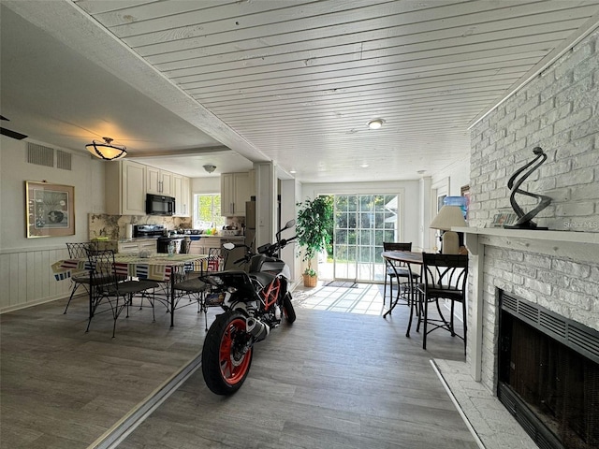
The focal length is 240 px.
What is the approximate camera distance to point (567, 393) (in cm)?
126

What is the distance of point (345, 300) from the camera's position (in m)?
3.95

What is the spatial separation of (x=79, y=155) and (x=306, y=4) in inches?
194

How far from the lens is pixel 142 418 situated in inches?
60.6

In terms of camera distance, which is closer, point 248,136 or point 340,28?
point 340,28

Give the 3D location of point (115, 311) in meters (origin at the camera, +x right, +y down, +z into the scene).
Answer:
(-2.41, 1.14, 3.16)

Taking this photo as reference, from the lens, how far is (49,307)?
3.45m

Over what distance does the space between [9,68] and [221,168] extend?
3350mm

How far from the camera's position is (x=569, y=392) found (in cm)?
125

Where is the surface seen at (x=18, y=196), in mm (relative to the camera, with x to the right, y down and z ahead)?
(-3954, -388, 3381)

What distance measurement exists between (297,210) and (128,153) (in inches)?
129

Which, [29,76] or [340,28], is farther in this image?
[29,76]

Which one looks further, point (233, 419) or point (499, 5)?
point (233, 419)

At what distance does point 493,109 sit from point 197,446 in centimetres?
301

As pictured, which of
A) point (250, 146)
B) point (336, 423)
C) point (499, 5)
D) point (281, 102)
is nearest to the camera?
point (499, 5)

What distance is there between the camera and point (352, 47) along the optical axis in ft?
4.13

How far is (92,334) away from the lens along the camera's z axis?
264 cm

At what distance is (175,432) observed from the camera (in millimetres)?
1439

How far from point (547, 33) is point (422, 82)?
1.88 ft

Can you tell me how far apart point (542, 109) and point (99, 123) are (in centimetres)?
411

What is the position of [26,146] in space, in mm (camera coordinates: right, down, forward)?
(-3927, -1125, 3461)

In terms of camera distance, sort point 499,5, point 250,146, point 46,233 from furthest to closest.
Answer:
point 46,233, point 250,146, point 499,5

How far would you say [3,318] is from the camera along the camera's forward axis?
302 centimetres
